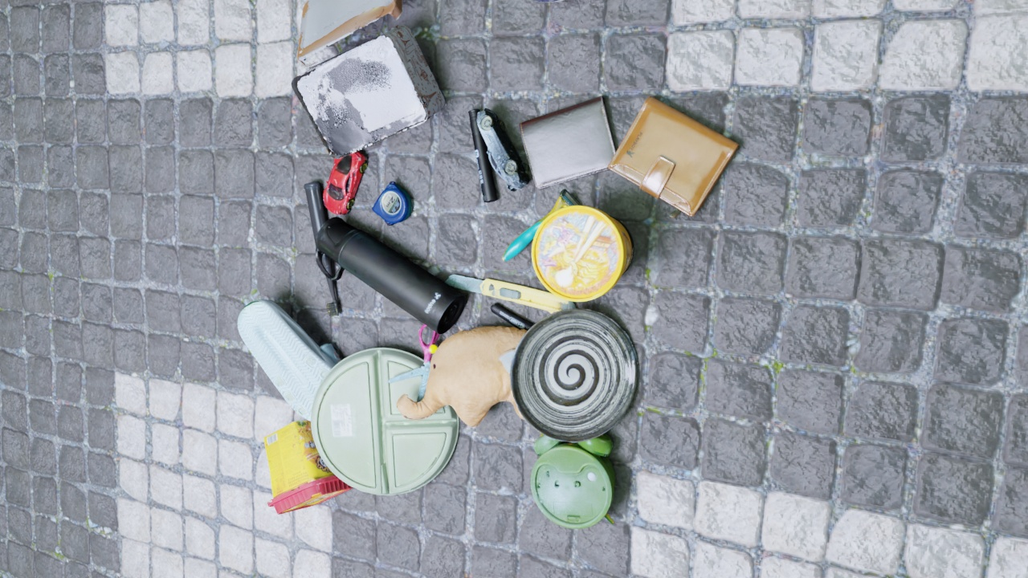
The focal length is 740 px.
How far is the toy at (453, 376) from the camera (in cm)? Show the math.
Opposite edges: (396, 405), (517, 406)
Real span: about 17.2 cm
Span in pixels = sqrt((517 - 396)^2 + (406 - 405)^2) = 121 px
Depth = focal length * real span / span in pixels = 740 * 17.2 / 121 = 105.2 cm
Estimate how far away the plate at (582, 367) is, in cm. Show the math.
Opposite edges: (574, 308), (574, 442)
Real span: about 17.9 cm
Span in pixels = 442 - 308 = 134 px
Depth = focal length * real span / span in pixels = 740 * 17.9 / 134 = 98.9 cm
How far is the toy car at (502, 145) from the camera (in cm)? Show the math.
Opposite edges: (478, 110), (520, 188)
Real span: about 12.2 cm
Span in pixels = sqrt((520 - 478)^2 + (188 - 110)^2) = 89 px
Depth = focal length * real span / span in pixels = 740 * 12.2 / 89 = 101.4 cm
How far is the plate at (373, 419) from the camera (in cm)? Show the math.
Opposite edges: (310, 421), (459, 421)
Real span: about 22.4 cm
Span in pixels = 459 - 310 = 149 px
Depth = focal length * real span / span in pixels = 740 * 22.4 / 149 = 111.2 cm
